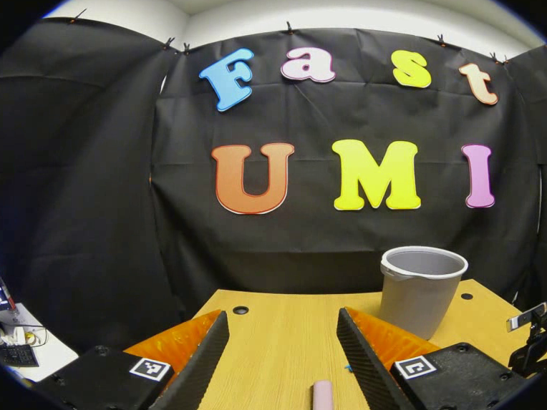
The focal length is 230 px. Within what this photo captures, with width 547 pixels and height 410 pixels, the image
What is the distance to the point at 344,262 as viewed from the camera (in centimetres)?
65.6

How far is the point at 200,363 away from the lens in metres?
0.080

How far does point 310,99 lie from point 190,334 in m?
0.886

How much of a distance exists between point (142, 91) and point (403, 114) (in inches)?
41.69

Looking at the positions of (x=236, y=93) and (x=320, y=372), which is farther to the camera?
(x=236, y=93)

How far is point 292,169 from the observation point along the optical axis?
75.4 cm

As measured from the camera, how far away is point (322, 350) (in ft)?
1.277

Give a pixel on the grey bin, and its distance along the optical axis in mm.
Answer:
(422,289), 326 mm

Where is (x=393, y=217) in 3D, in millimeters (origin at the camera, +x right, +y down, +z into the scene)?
(397, 45, 676)

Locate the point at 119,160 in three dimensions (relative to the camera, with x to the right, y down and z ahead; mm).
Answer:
(-512, -172, 616)

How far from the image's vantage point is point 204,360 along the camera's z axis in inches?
3.33

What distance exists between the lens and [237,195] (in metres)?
0.740

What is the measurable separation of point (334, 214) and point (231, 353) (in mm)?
542

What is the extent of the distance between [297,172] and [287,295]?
45.6 centimetres

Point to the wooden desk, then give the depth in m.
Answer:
(275, 356), 0.378 m

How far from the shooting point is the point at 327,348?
39.6 cm

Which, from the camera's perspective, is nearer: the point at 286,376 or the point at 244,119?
the point at 286,376

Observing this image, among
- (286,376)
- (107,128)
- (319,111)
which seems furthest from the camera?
(319,111)

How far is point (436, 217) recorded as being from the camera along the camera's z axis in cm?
63.3
